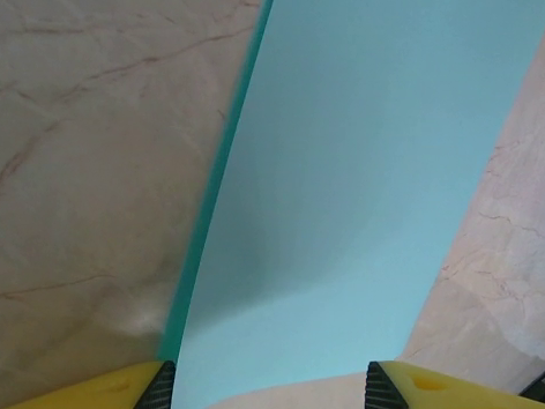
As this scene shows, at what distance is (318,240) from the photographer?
108 millimetres

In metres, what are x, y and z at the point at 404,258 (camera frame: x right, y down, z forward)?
(0.040, 0.016, 0.139)

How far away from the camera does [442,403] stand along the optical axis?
69 mm

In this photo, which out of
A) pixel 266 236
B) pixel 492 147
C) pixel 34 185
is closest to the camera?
pixel 34 185

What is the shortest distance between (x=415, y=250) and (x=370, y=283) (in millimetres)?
20

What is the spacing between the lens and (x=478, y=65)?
0.119m

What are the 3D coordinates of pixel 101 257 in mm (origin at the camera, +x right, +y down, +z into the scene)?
(-28, 9, 73)

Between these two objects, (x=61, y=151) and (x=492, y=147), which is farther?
(x=492, y=147)

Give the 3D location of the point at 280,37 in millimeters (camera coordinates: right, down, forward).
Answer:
(1, -28, 77)

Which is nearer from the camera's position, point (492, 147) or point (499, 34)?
point (499, 34)

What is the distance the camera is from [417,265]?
14.6cm

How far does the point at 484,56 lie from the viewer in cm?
11.9

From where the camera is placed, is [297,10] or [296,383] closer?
[297,10]

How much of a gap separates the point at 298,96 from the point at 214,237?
0.102 ft

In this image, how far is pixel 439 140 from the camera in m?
0.123

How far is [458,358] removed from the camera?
0.712 feet

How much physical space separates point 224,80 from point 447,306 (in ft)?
0.470

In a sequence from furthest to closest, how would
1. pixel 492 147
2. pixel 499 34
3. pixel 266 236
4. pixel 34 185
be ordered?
1. pixel 492 147
2. pixel 499 34
3. pixel 266 236
4. pixel 34 185

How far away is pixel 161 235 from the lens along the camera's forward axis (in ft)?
0.258

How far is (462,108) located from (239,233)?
74mm

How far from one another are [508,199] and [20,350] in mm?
165

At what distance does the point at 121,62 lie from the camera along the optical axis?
0.062m
